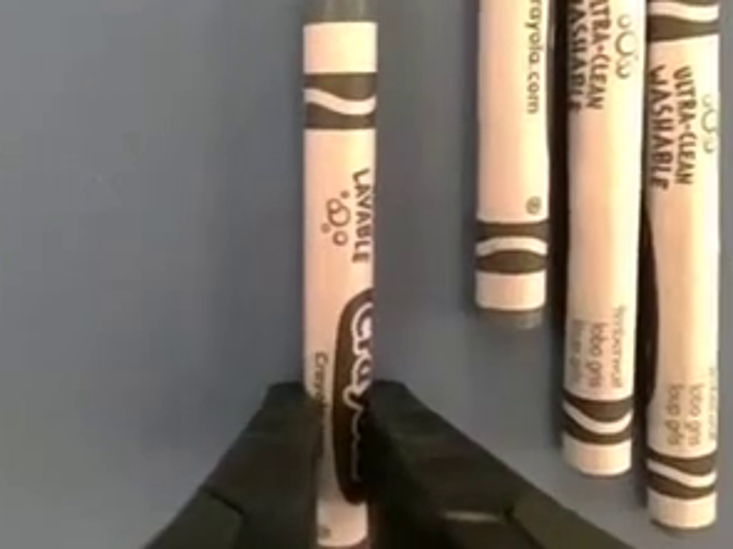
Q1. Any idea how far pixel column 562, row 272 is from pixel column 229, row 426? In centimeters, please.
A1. approximately 4.8 centimeters

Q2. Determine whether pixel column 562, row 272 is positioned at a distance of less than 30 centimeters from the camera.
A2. yes

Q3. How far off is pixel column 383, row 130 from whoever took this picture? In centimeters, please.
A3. approximately 9.9 centimeters

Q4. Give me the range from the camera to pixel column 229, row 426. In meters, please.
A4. approximately 0.104 meters

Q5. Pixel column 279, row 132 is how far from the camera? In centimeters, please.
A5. approximately 9.6 centimeters

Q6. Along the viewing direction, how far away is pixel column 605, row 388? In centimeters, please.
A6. approximately 10.6 centimeters

